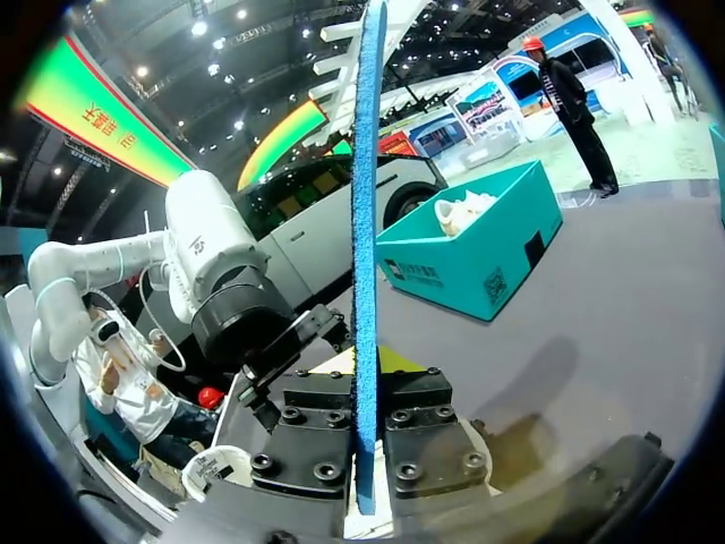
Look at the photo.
### Which has more distance from the camera: the spot at (231, 253) or the spot at (347, 180)?
Comparing the spot at (231, 253) and the spot at (347, 180), the more distant object is the spot at (347, 180).

### Judging by depth only, is the spot at (189, 154) nearer to the viewer than the spot at (192, 102)? Return a boolean.
false

### depth of the spot at (372, 309)
The distance from the camera to the spot at (372, 309) is 0.07 m.

### How much is the distance from the spot at (347, 180) to the spot at (372, 309)?
Measured in 3D, the distance from the spot at (347, 180) to the spot at (372, 309) is 2.73 m.

### I need to know which of the spot at (193, 200) and the spot at (296, 217) is farther from the camera.
Between the spot at (193, 200) and the spot at (296, 217), the object deeper in the scene is the spot at (296, 217).

### Report the point-to-point distance between the spot at (192, 102) and the spot at (193, 200).
The spot at (192, 102) and the spot at (193, 200) are 6.12 m apart.

### how far away is the spot at (189, 154) from the spot at (296, 217)
The spot at (296, 217) and the spot at (189, 154) sit about 5.29 m from each other.

